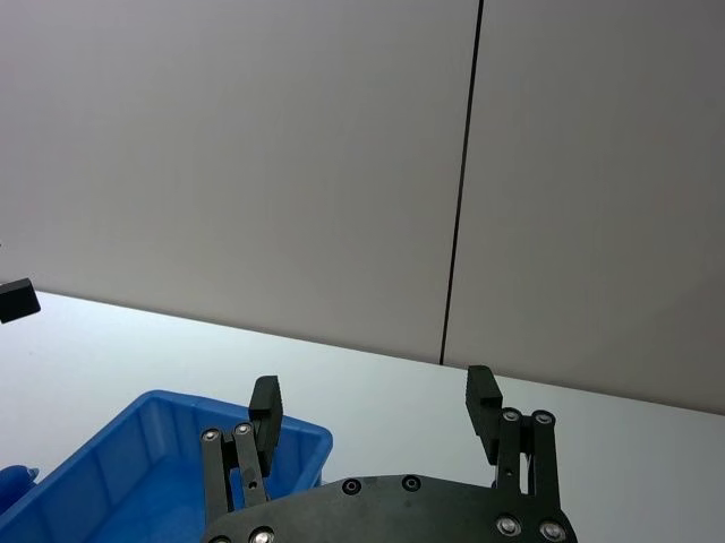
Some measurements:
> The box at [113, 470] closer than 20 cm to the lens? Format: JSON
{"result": false}
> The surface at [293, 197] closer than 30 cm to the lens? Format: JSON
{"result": false}
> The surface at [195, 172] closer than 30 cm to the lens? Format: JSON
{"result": false}
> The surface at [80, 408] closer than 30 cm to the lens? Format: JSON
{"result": false}
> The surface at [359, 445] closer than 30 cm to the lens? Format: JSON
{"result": false}
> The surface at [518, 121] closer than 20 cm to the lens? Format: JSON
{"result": false}
